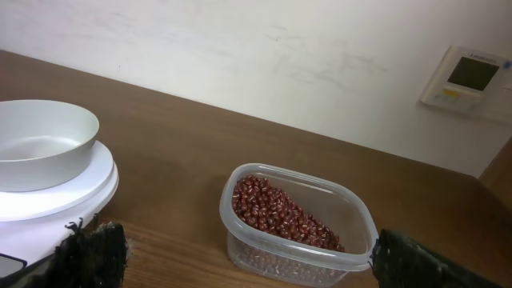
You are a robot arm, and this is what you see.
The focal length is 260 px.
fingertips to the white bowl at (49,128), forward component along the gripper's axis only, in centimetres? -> 21.3 cm.
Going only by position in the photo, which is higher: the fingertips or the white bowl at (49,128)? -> The white bowl at (49,128).
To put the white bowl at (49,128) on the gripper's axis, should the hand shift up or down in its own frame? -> Down.
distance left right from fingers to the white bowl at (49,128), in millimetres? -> 246 mm left.
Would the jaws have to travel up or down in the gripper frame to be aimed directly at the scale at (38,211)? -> Down.
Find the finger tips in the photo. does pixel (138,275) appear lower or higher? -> Lower.
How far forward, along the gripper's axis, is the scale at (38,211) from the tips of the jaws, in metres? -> 0.114 m.
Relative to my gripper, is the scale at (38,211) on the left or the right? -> Left.
